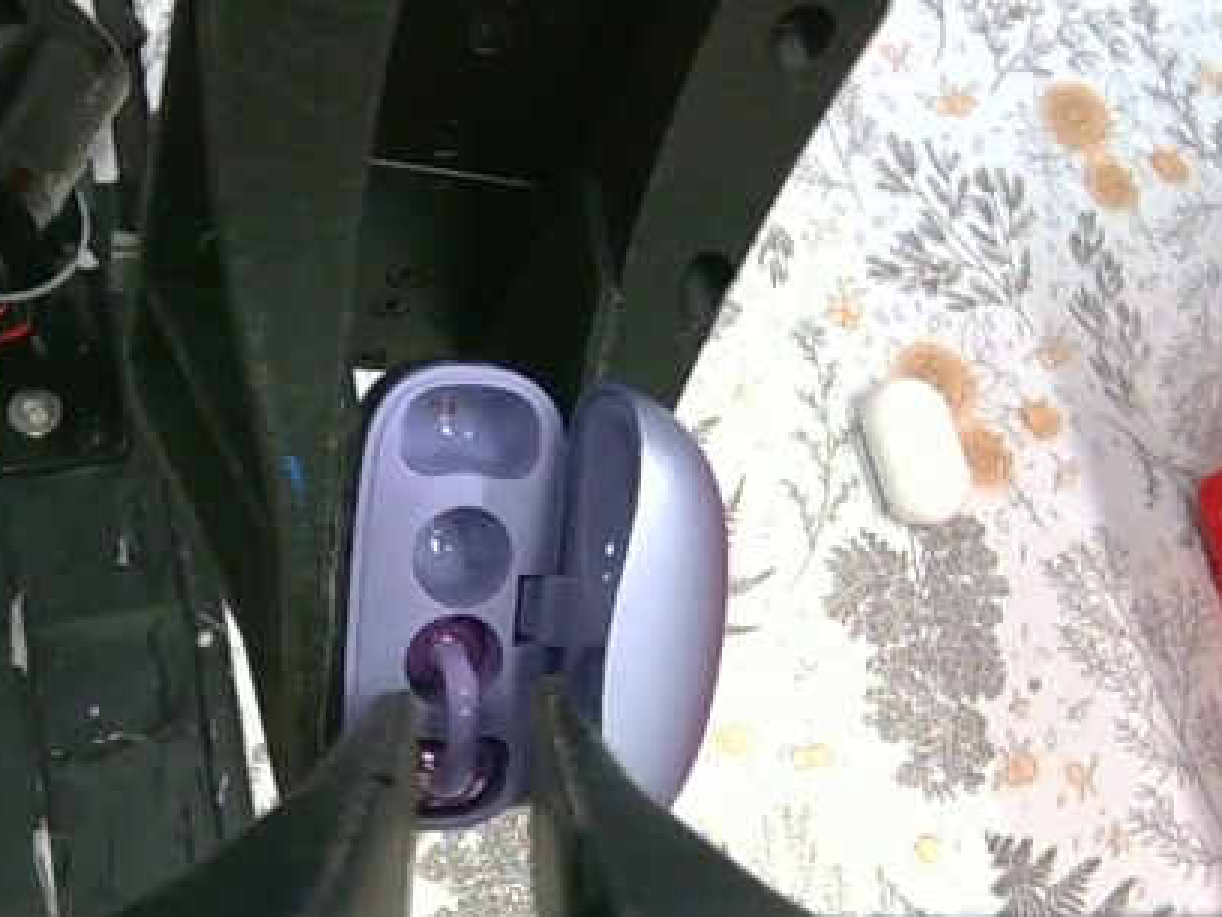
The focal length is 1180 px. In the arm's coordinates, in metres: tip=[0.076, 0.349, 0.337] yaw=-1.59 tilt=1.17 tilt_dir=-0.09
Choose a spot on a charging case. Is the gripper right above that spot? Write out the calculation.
Charging case: at (537, 543)
Going straight down, the gripper lands at: (467, 721)
Offset right in the picture: about 0.008 m
Offset up in the picture: about 0.023 m
Picture right, in the arm's axes = (cos(yaw), sin(yaw)) = (cos(-1.59), sin(-1.59)) = (-0.019, -1.000)
Picture up, in the arm's axes = (-sin(yaw), cos(yaw)) = (1.000, -0.019)
Move = offset right * picture right + offset up * picture up = 0.008 * (-0.019, -1.000) + 0.023 * (1.000, -0.019) = (0.023, -0.008) m
Goal = tip + move = (0.076, 0.349) + (0.023, -0.008) = (0.099, 0.341) m
Distance to move = sqrt(0.023^2 + (-0.008)^2) = 0.024 m
Lined up (within 0.02 m)? 0.024 >= 0.02, so no
